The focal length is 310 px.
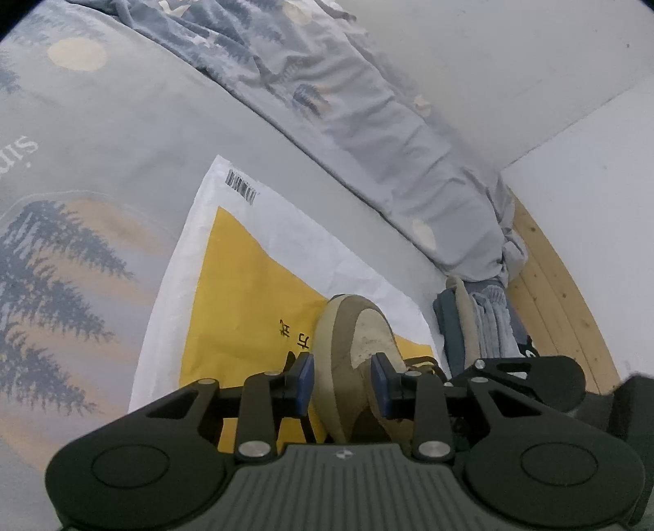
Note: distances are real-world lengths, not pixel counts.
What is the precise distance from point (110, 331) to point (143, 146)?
0.165 meters

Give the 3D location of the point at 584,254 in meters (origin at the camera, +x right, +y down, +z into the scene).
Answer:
(1.033, -0.140, 1.004)

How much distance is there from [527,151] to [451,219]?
39.76 inches

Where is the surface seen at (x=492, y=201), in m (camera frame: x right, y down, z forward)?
(0.634, -0.366, 1.159)

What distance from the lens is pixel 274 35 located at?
18.84 inches

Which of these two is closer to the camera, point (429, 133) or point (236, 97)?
point (236, 97)

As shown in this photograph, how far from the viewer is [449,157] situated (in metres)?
0.921

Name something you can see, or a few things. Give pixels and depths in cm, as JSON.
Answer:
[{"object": "mailer bag", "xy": [254, 286], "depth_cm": 21.4}, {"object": "bed", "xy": [123, 135], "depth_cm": 18.0}, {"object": "wall", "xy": [511, 61], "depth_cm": 97.3}, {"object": "bunched quilt", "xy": [368, 123], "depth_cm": 69.2}]

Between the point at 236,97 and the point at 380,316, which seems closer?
the point at 380,316

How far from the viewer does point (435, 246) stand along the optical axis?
0.841 metres

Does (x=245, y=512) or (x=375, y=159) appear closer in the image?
(x=245, y=512)

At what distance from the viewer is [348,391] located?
0.700 feet

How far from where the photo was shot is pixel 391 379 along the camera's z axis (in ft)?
0.354

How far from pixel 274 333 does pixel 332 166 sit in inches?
16.19

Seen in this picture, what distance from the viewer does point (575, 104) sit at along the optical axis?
43.35 inches

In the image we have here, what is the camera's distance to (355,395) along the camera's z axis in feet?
0.685

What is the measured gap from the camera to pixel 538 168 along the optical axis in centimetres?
129.6

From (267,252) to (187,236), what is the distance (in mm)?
85
